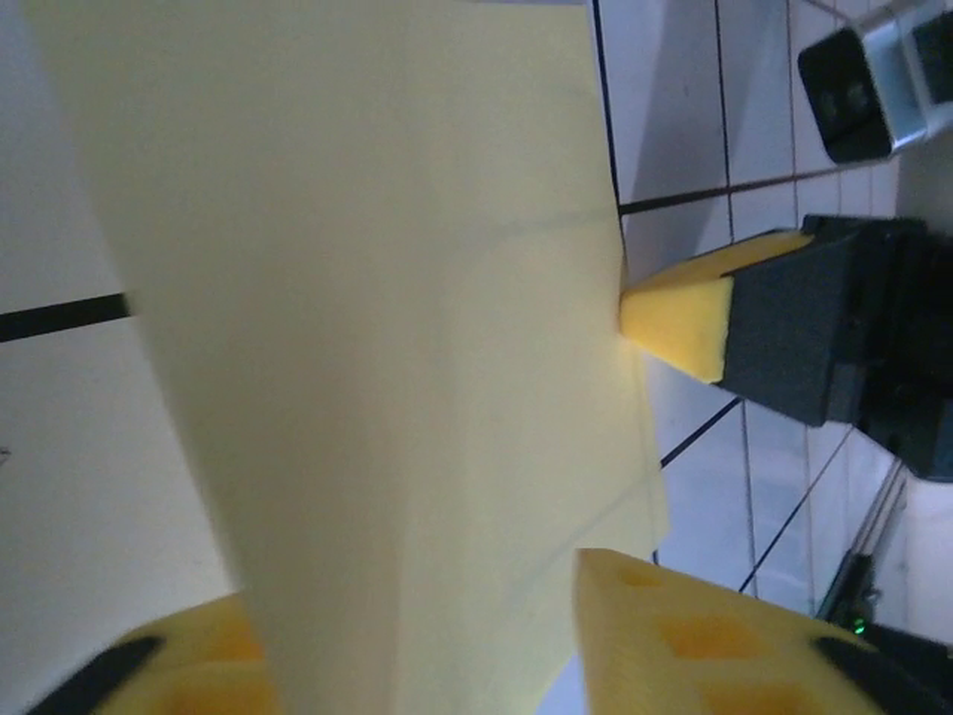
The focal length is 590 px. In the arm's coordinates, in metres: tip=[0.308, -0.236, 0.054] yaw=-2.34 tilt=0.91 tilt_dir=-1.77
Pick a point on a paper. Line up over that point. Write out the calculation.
Paper: pixel (404, 298)
Where the gripper would land: (323, 519)
Offset right in the image ≈ 0.021 m
Offset up in the image ≈ 0.048 m
Image right, in the arm's axes = (cos(yaw), sin(yaw)) = (cos(-2.34), sin(-2.34)) = (-0.696, -0.718)
Image up, in the arm's axes = (-sin(yaw), cos(yaw)) = (0.718, -0.696)
Move = offset right * image right + offset up * image up = 0.021 * (-0.696, -0.718) + 0.048 * (0.718, -0.696) = (0.020, -0.048) m
Goal = tip + move = (0.308, -0.236) + (0.020, -0.048) = (0.328, -0.284) m
Distance to move = sqrt(0.020^2 + (-0.048)^2) = 0.052 m
Lined up before moving (within 0.02 m)? 0.052 >= 0.02, so no
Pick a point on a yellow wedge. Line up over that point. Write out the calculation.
Yellow wedge: pixel (678, 321)
Where the gripper would land: (323, 519)
Offset right in the image ≈ 0.112 m
Offset up in the image ≈ 0.045 m
Image right, in the arm's axes = (cos(yaw), sin(yaw)) = (cos(-2.34), sin(-2.34)) = (-0.696, -0.718)
Image up, in the arm's axes = (-sin(yaw), cos(yaw)) = (0.718, -0.696)
Move = offset right * image right + offset up * image up = 0.112 * (-0.696, -0.718) + 0.045 * (0.718, -0.696) = (-0.046, -0.112) m
Goal = tip + move = (0.308, -0.236) + (-0.046, -0.112) = (0.262, -0.348) m
Distance to move = sqrt((-0.046)^2 + (-0.112)^2) = 0.121 m
Lined up before moving (within 0.02 m)? 0.121 >= 0.02, so no
